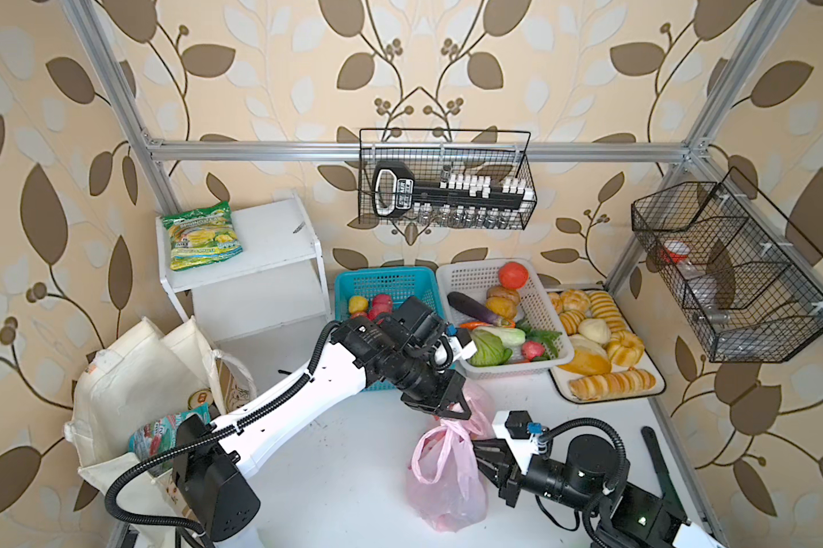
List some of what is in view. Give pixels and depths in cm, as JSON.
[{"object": "white two-tier shelf", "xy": [233, 270], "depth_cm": 80.4}, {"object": "purple eggplant", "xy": [482, 313], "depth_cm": 110.9}, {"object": "black wire basket with bottles", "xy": [408, 179], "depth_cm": 83.0}, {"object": "green snack bag", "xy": [202, 236], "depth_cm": 80.4}, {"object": "red tomato", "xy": [512, 275], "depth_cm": 111.2}, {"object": "bread tray", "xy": [610, 361], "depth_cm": 103.3}]
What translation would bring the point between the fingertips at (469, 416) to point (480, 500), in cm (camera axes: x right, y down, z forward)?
1.6, 13.5, -0.7
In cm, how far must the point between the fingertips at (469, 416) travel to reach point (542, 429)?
14.4
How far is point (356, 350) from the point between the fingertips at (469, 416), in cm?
27.1
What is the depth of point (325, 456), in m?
0.919
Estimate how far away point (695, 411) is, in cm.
93.6
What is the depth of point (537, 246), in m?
1.144
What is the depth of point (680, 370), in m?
0.993
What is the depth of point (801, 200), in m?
0.702
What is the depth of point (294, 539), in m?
0.864
